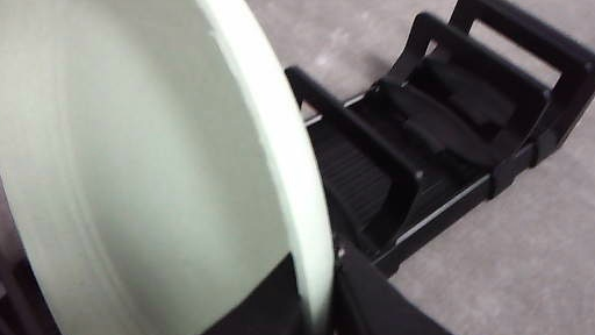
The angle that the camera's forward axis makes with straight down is 41°.
